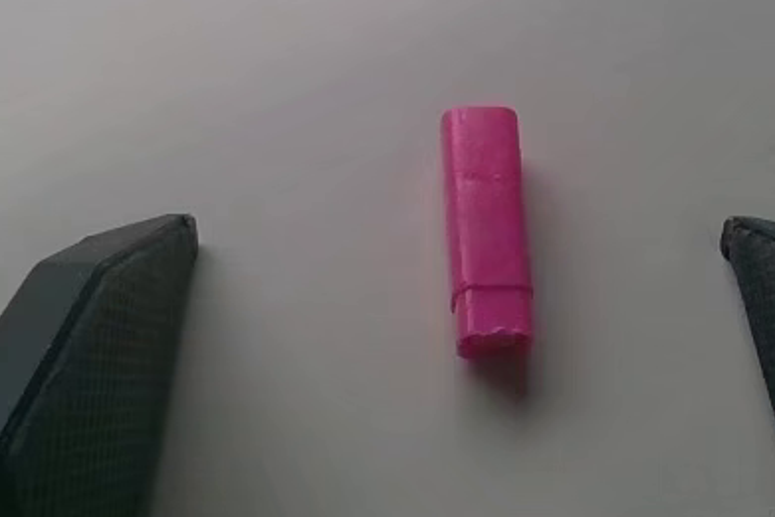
the pink cap at 492,290 len - 3.1 cm
measured depth of the pink cap at 492,290 - 9.0 cm
